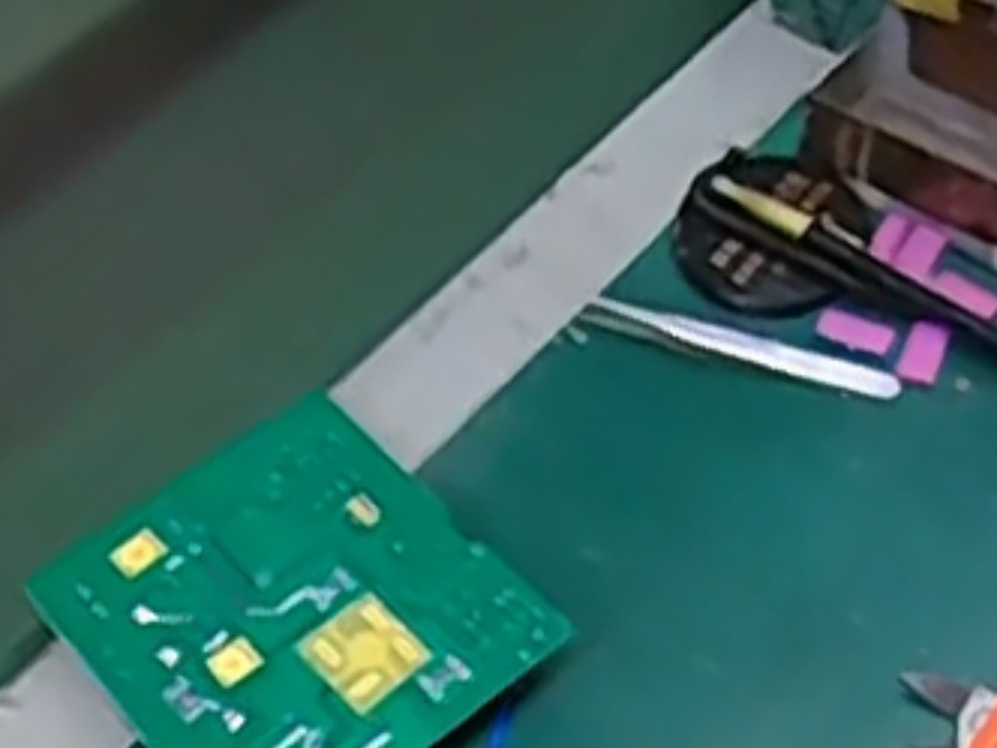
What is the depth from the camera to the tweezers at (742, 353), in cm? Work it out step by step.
Edge pixels: (585, 306), (900, 389)
Real span parallel to the image plane ≈ 11.3 cm
Span in the image = √((900 − 585)² + (389 − 306)²) = 326 px
Focal length ≈ 1840 px
Distance from the camera = focal length × real span / span in the image = 1840 × 11.3 / 326 = 63.8 cm
